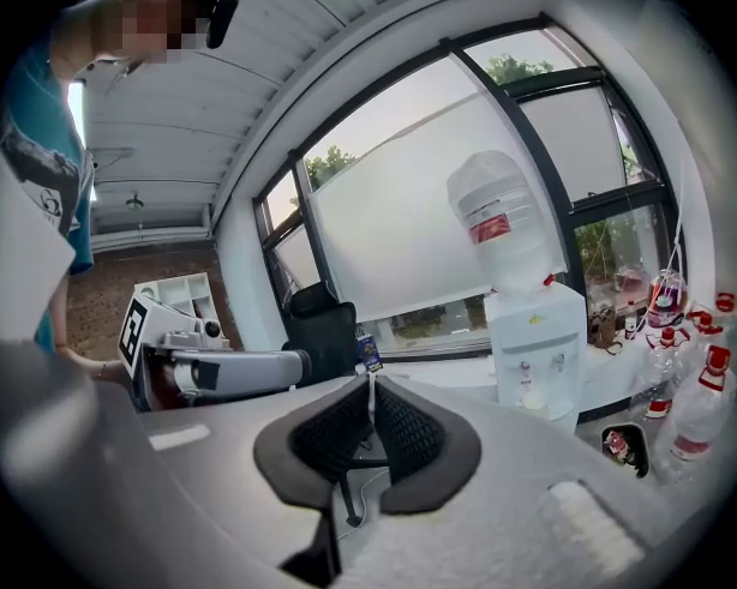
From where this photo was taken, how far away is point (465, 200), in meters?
0.489 metres from the camera.

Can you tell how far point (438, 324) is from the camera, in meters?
Around 1.277 metres.

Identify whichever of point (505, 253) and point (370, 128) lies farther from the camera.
That's point (370, 128).

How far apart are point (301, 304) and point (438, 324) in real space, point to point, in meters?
Estimated: 0.969 metres.

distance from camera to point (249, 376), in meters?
The camera is 0.097 metres from point (249, 376).

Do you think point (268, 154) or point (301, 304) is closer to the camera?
I'd say point (301, 304).

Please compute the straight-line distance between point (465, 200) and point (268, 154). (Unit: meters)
1.935 metres

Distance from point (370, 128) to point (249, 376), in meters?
~1.661 metres

